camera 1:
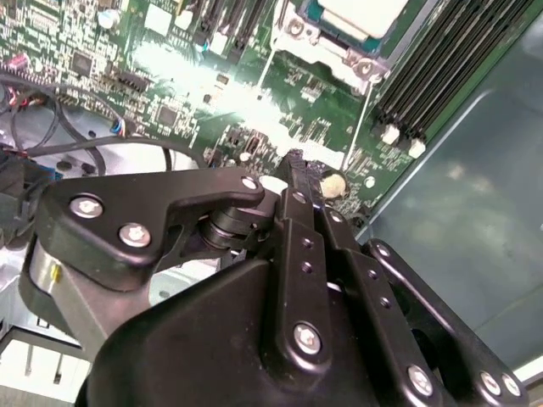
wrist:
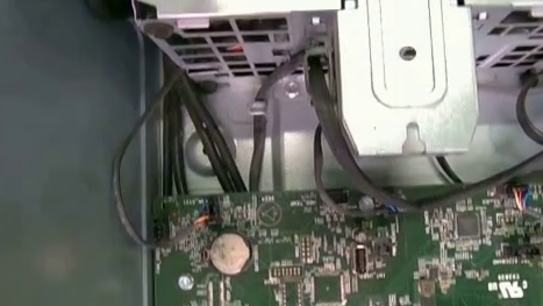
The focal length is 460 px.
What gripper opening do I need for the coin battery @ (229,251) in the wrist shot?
~2.1 cm
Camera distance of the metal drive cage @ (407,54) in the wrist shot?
~16.4 cm
